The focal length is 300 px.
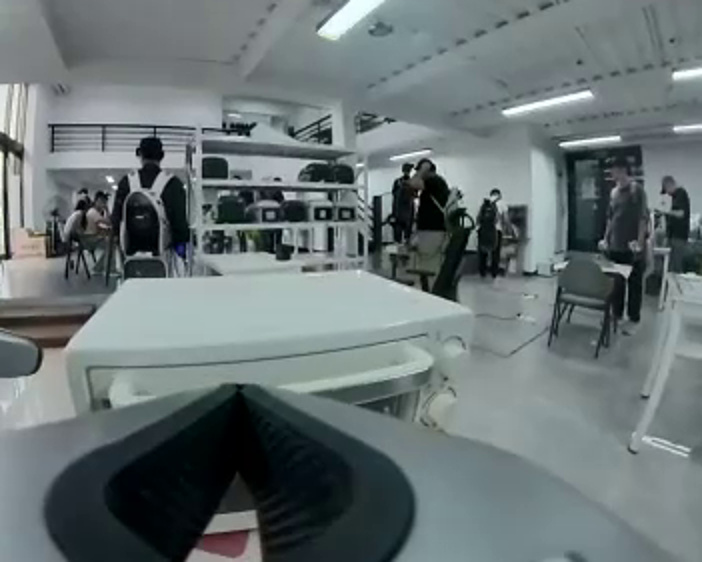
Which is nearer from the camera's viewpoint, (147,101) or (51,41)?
(51,41)

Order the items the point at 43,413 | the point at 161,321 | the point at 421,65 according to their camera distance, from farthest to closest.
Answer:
1. the point at 421,65
2. the point at 43,413
3. the point at 161,321

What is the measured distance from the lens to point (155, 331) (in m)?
0.217

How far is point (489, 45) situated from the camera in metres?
2.624

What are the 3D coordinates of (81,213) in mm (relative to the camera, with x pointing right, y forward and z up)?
(-3209, 2571, 742)

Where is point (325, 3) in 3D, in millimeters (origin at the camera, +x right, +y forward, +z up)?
(-33, 1864, 2226)

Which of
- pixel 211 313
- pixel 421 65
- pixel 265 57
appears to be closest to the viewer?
pixel 211 313

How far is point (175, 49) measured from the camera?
6.732 ft

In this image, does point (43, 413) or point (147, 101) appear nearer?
point (43, 413)

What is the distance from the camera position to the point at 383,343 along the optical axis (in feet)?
1.002

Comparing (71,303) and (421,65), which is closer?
(71,303)

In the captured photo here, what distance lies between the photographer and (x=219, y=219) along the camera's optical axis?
8.132 feet

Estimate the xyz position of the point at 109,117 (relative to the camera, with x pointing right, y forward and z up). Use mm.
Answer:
(-3782, 3291, 2649)

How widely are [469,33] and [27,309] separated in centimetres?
521.6

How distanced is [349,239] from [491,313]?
1.815 meters

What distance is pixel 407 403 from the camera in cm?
35.1

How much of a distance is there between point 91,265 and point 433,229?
426.6 cm

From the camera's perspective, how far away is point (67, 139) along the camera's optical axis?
2.995 metres

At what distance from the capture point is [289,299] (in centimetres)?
34.8

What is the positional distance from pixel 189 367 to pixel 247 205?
281.8 centimetres

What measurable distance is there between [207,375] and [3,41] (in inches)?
130.27

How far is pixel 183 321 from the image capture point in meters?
0.246

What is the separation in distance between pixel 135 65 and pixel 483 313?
4.572 metres
